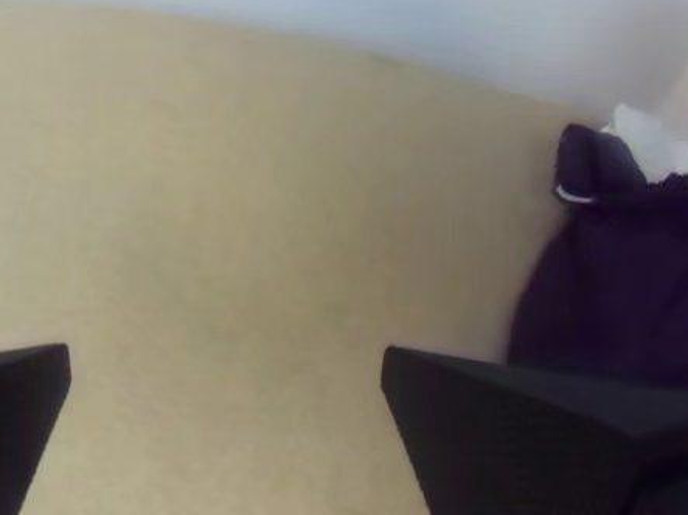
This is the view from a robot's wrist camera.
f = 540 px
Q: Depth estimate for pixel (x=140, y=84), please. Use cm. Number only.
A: 33
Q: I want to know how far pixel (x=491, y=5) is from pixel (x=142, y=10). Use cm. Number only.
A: 40
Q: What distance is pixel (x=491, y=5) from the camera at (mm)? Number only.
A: 577
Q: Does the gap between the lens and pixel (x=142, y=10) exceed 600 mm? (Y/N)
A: N
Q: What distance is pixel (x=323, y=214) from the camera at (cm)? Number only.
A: 31
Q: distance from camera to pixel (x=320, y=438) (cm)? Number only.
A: 22
